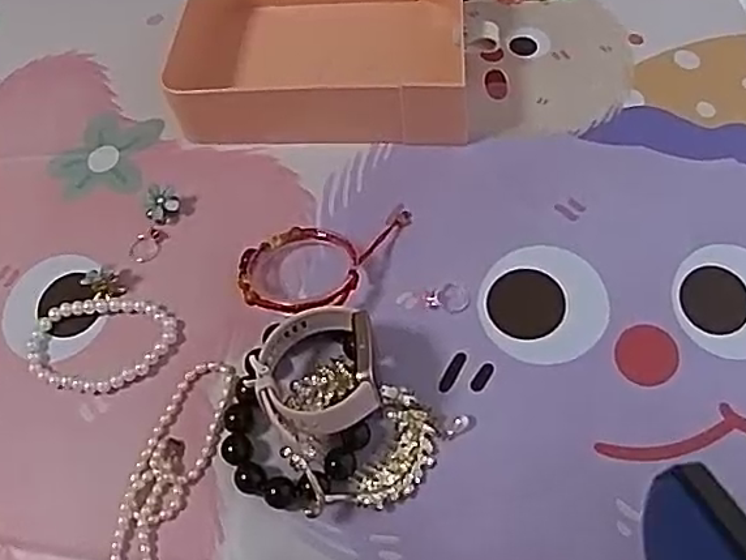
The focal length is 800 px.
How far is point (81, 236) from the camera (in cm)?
45.9
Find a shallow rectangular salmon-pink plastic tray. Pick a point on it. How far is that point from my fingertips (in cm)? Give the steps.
Where the fingertips would meet: pixel (315, 454), depth ≈ 12.9 cm
Shallow rectangular salmon-pink plastic tray: pixel (346, 45), depth ≈ 51.0 cm
Ahead = object depth − fingertip depth = 51.0 − 12.9 = 38.1 cm
Right of the fingertips ≈ 2.3 cm
Down from the fingertips ≈ -16.0 cm
Straight-line distance = √(ahead² + right² + down²) = √(38.1² + 2.3² + (-16.0)²) = 41.4 cm
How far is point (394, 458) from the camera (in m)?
0.35
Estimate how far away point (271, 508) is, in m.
0.35
